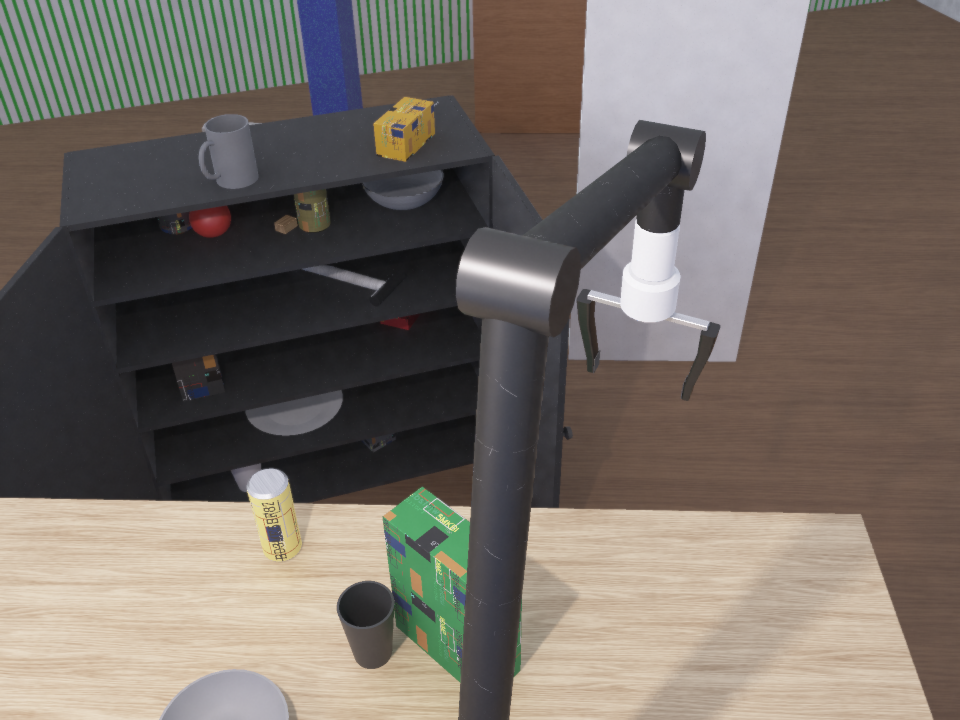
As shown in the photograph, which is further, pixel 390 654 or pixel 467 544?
pixel 390 654

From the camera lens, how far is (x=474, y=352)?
216.1 centimetres

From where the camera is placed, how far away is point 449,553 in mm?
1008

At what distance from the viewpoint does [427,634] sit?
112.4 cm

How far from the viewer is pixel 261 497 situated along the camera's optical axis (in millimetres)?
1183

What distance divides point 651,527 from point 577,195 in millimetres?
763

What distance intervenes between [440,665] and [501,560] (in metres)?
0.56

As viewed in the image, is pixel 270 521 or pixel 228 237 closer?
pixel 270 521

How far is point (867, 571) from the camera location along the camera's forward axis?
1.24 metres

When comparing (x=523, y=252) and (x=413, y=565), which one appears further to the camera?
(x=413, y=565)

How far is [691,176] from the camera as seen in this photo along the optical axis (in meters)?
0.81

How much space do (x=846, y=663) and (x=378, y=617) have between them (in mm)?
573

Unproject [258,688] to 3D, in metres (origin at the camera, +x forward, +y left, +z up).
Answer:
(1.096, 0.260, -0.385)

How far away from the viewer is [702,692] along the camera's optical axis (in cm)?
111.0

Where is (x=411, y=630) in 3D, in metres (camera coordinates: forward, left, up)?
(1.155, 0.085, -0.334)

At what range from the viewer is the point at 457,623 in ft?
3.43

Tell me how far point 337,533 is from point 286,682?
0.761 feet
